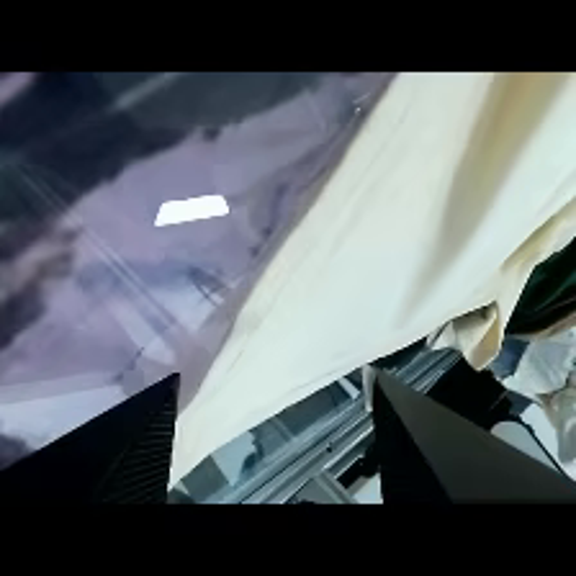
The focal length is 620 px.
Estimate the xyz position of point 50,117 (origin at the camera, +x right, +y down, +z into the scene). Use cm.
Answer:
(-4.5, -3.7, 12.7)

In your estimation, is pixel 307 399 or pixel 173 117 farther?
pixel 307 399

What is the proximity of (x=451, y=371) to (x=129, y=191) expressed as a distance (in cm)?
68.6

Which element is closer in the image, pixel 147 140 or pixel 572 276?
pixel 147 140

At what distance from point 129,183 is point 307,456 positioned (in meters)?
0.41

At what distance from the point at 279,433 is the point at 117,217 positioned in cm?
30.3

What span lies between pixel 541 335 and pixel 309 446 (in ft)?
1.87

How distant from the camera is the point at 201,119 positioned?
0.514 feet

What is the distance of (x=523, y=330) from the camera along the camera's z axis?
949 mm

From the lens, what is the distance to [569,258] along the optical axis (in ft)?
2.62

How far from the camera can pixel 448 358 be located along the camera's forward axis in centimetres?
74.6

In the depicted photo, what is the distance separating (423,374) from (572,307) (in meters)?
0.31

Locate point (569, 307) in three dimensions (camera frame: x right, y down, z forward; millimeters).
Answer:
(423, 14, 866)

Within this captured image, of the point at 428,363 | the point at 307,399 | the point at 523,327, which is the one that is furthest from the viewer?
the point at 523,327

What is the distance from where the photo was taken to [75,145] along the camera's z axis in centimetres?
13.5

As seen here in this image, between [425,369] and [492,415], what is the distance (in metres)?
0.15

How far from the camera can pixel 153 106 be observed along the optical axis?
0.14 m

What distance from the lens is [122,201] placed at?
0.15 metres

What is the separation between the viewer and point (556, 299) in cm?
86.5

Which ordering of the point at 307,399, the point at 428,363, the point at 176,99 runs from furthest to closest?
1. the point at 428,363
2. the point at 307,399
3. the point at 176,99

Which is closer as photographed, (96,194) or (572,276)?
(96,194)

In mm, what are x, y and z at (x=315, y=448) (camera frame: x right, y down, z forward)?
(40, 129, 527)

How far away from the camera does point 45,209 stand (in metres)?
0.14
